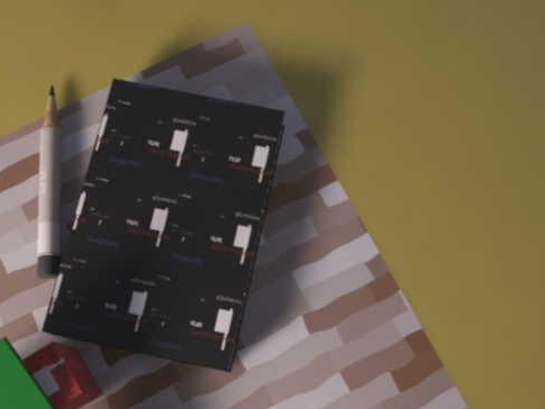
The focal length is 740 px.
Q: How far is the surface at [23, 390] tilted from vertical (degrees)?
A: About 68 degrees
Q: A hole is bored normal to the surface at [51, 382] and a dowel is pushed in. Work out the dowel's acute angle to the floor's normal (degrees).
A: About 0 degrees
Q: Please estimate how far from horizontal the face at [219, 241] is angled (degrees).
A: About 0 degrees
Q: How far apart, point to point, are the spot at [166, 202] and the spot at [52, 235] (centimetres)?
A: About 8.7 cm
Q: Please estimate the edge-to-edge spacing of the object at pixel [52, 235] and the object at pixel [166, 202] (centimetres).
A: About 0.5 cm
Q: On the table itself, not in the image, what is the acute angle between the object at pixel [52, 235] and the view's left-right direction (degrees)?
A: About 87 degrees
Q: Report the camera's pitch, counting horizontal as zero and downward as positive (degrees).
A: About 75 degrees
